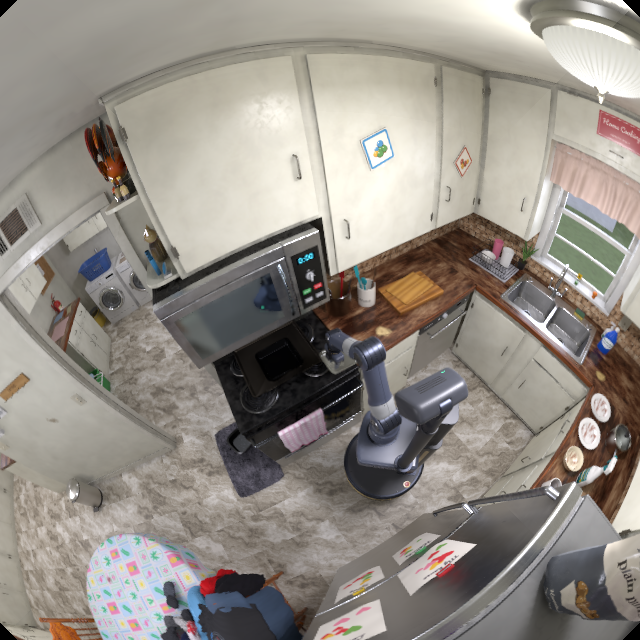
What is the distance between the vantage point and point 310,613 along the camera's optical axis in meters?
1.066

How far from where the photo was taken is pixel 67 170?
63.2 centimetres

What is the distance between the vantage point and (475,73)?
3.077 feet

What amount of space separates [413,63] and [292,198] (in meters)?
0.944

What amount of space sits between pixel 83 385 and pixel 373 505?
7.322 ft

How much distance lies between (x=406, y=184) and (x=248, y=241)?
35.36 inches

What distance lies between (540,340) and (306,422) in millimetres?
1638

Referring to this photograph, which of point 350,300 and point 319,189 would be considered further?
point 350,300

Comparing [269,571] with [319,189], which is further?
[269,571]

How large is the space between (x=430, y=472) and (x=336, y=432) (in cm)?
83.7

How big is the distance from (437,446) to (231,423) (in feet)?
6.160

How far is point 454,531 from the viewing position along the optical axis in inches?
26.24

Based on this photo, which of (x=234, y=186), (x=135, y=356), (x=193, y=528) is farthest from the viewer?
(x=135, y=356)

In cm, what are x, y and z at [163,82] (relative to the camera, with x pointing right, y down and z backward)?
(-50.0, -75.9, -49.6)

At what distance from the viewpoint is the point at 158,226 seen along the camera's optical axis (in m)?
0.809

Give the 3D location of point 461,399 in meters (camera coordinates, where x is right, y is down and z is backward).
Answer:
(0.335, 0.188, -0.549)

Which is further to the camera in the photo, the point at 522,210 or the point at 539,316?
the point at 539,316

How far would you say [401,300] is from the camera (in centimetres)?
169.3

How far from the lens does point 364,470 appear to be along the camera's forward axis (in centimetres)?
162.7

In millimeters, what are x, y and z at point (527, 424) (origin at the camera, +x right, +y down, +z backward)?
(1858, 936, -1737)

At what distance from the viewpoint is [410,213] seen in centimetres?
141.4

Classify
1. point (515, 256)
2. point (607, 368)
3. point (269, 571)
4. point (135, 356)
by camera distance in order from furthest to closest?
point (135, 356) → point (515, 256) → point (269, 571) → point (607, 368)

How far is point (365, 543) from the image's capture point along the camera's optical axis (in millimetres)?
1437
